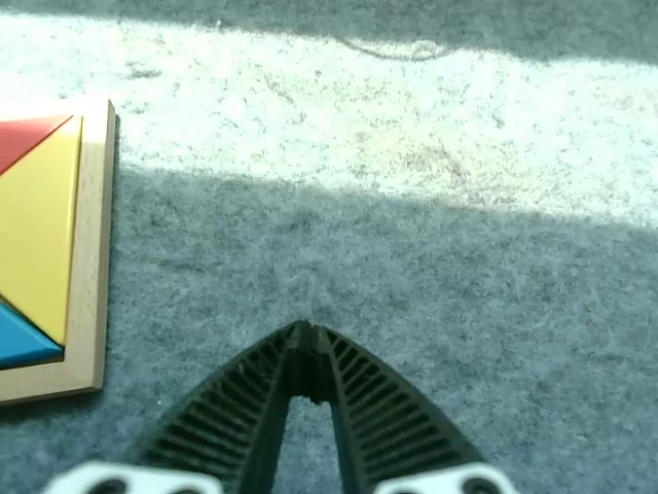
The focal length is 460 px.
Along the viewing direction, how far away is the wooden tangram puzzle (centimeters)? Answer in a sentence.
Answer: The wooden tangram puzzle has a depth from the camera of 18.0 cm.
